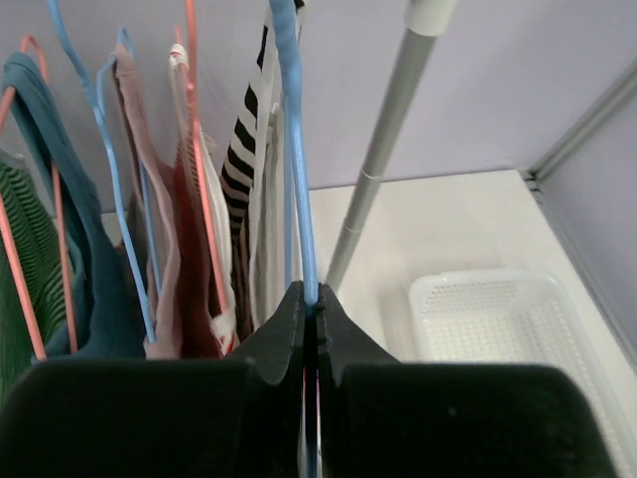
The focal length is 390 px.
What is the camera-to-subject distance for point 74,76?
0.450 metres

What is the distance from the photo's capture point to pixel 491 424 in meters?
0.031

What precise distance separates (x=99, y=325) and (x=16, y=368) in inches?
3.22

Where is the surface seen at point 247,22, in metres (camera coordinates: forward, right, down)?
(0.446, -0.081, -0.246)

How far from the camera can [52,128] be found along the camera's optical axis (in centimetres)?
32.1

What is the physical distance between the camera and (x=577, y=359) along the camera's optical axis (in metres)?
0.579

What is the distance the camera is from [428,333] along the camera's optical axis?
650mm

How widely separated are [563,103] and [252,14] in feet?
1.964

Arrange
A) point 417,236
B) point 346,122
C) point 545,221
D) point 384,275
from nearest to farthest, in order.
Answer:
point 346,122 < point 384,275 < point 417,236 < point 545,221

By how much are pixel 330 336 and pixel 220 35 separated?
17.95 inches

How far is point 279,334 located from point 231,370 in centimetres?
6.1

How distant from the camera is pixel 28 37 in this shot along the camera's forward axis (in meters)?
0.396

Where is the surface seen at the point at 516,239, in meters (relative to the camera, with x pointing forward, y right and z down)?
(0.785, 0.399, 0.001)

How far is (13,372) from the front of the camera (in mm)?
326

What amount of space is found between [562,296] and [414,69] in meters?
0.519

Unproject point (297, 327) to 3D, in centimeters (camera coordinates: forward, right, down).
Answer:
(9.9, -0.5, 2.2)

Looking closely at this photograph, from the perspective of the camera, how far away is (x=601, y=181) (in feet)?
2.537

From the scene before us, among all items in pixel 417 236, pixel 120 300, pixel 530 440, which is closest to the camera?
pixel 530 440

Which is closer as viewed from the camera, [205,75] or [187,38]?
[187,38]

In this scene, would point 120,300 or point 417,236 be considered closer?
point 120,300

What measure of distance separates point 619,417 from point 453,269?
1.042 feet

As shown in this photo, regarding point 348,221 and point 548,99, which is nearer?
point 348,221

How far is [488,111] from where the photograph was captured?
2.256 ft
